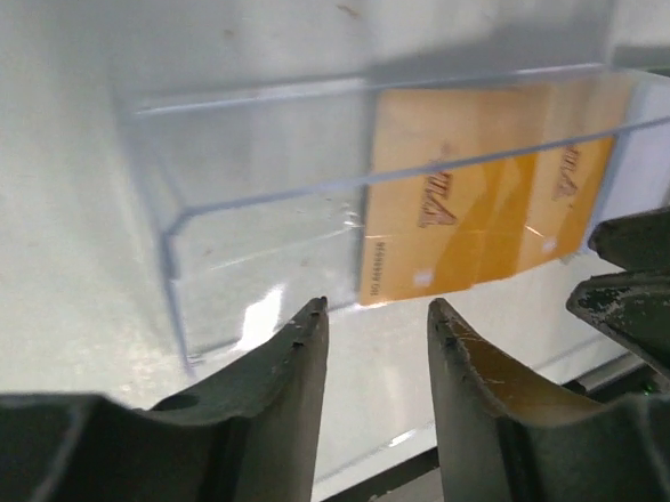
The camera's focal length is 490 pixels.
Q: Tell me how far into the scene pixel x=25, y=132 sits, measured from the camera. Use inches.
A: 4.9 in
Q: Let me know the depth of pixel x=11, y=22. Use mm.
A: 112 mm
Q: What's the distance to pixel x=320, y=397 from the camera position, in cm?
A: 12.8 cm
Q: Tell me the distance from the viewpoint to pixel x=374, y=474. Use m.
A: 0.283 m
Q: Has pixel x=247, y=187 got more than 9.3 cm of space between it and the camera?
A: yes
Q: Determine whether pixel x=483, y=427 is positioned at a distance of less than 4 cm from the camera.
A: no
